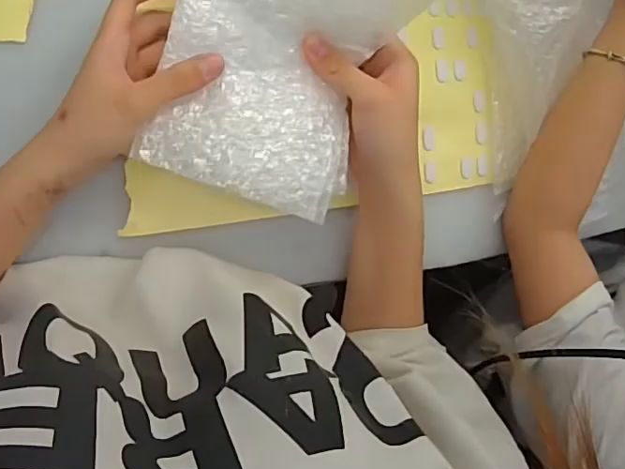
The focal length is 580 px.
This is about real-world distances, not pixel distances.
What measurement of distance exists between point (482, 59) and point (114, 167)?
298 mm

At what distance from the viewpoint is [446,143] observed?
1.451ft

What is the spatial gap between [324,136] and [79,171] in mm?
140

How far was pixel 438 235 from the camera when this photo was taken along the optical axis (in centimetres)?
46.1

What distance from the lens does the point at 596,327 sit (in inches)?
15.23

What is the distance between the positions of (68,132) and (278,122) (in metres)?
0.12

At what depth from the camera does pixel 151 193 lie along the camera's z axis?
0.36m

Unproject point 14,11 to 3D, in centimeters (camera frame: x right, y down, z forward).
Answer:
(-18.9, -14.4, 31.6)

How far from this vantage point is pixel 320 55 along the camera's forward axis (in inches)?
13.20

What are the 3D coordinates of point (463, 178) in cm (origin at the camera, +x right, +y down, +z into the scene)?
(12.3, -4.2, 45.4)

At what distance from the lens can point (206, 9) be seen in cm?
30.4

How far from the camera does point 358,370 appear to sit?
12.33 inches

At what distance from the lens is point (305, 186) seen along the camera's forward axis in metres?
0.32

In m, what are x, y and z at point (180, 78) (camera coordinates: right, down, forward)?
(-0.070, -0.085, 0.298)

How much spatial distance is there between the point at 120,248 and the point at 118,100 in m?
0.11

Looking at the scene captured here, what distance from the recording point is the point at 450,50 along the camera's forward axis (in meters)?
0.43
